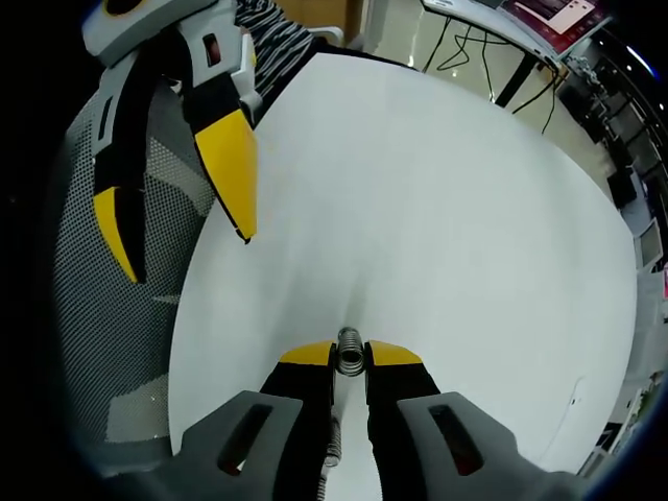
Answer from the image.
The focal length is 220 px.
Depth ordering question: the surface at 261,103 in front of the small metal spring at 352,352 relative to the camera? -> Nope
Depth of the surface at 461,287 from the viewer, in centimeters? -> The camera is 17.9 centimeters from the surface at 461,287.
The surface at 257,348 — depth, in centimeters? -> It's 16.1 centimeters away.
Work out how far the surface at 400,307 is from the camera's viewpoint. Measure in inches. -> That's 6.8 inches.
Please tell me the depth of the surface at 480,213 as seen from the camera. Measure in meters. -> Roughly 0.200 meters from the viewpoint.
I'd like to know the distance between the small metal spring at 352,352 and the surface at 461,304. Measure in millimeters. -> Roughly 123 millimeters.
